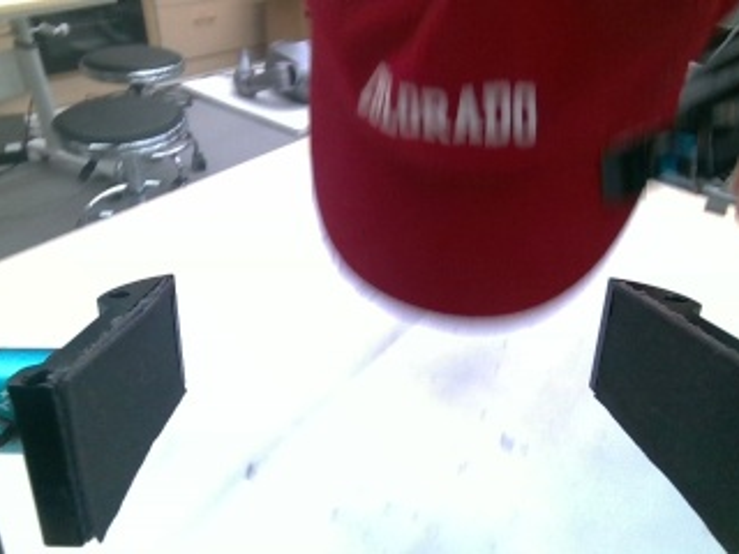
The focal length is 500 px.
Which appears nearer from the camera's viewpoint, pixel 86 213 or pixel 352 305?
pixel 352 305

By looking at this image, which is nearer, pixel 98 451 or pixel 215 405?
pixel 98 451

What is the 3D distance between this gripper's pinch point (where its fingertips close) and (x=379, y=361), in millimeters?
228

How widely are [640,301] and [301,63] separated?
8.109ft

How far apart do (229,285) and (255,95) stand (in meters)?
2.333

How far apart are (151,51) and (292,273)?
5.108ft

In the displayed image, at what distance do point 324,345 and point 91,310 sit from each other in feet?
0.563

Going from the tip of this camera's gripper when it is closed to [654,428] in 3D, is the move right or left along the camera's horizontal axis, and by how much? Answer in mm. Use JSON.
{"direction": "right", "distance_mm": 45}

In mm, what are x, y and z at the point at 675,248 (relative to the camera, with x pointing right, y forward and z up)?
(286, 487, 27)

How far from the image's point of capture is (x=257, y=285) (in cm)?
38.8

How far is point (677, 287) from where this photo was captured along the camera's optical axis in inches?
17.19

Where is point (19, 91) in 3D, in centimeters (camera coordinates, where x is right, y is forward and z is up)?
(-118.4, 160.9, 63.0)

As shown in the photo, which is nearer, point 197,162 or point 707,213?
point 707,213

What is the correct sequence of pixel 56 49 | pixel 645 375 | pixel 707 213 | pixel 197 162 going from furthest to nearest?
1. pixel 56 49
2. pixel 197 162
3. pixel 707 213
4. pixel 645 375

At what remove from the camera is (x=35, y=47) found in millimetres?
1569

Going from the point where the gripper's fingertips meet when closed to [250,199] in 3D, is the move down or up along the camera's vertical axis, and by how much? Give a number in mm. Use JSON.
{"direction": "up", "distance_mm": 85}

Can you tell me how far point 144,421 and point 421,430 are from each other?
0.237m

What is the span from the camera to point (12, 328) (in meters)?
0.327

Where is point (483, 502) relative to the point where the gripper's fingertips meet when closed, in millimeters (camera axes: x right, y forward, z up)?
(57, 151, -110)

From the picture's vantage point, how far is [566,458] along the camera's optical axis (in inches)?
11.48

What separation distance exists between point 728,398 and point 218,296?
34.4 cm

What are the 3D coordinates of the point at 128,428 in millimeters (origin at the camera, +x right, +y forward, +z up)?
(-36, 73, -23)

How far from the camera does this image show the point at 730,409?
70 mm

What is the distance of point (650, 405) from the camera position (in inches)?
3.39

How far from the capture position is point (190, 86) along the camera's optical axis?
8.312 ft

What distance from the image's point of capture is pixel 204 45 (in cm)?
264.6

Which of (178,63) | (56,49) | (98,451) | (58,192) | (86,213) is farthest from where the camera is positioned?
(56,49)
